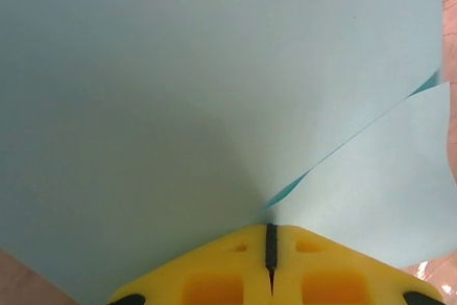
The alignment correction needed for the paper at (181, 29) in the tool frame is 0.6 in left and 2.1 in up.
